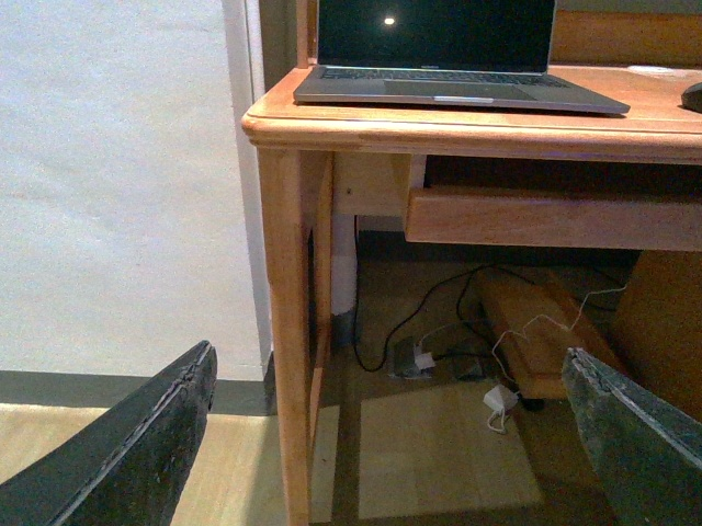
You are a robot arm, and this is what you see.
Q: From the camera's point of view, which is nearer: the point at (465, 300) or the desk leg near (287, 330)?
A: desk leg near (287, 330)
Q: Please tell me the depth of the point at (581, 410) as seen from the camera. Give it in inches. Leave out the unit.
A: 3.6
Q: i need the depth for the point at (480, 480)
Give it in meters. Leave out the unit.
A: 0.868
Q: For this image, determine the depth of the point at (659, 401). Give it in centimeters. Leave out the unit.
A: 8.0
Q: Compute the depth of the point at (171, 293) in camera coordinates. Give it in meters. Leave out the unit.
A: 0.793
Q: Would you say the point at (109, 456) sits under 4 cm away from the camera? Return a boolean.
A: false
